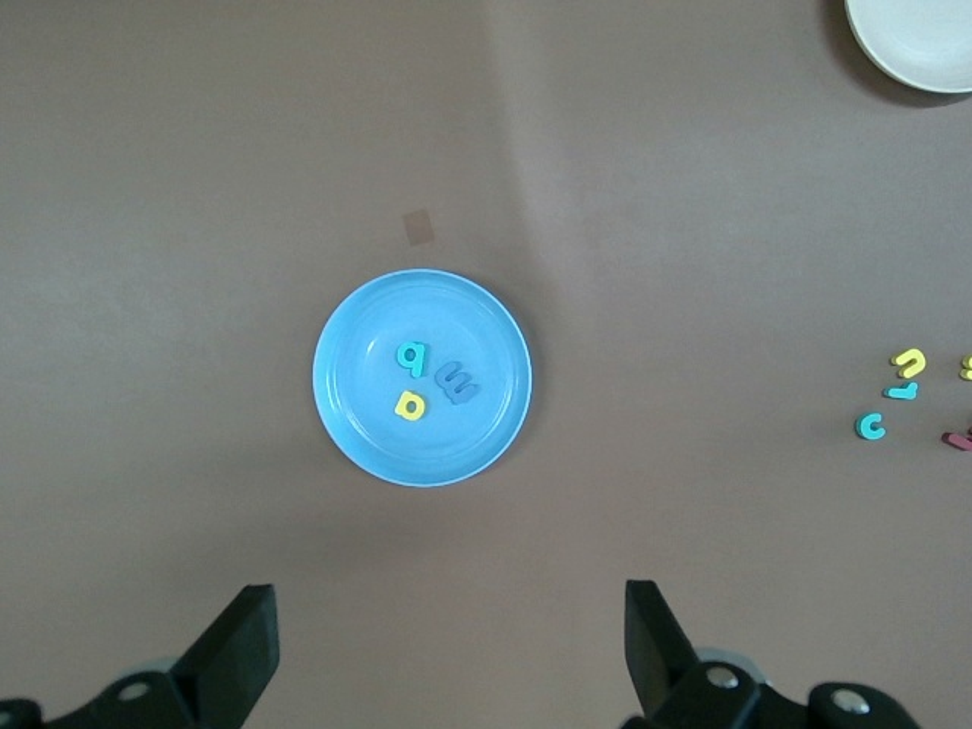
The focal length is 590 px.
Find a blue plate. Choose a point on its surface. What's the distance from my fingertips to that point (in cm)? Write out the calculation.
Where the fingertips would meet: at (453, 593), depth: about 16.4 cm
Blue plate: at (422, 372), depth: about 54.8 cm
Ahead = object depth - fingertip depth = 54.8 - 16.4 = 38.4 cm
Right of the fingertips: about -5.3 cm
Down from the fingertips: about -6.1 cm
Straight-line distance = sqrt(ahead^2 + right^2 + down^2) = sqrt(38.4^2 + (-5.3)^2 + (-6.1)^2) = 39.2 cm
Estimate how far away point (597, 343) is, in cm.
54.9
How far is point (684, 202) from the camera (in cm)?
53.5
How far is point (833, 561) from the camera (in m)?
0.567
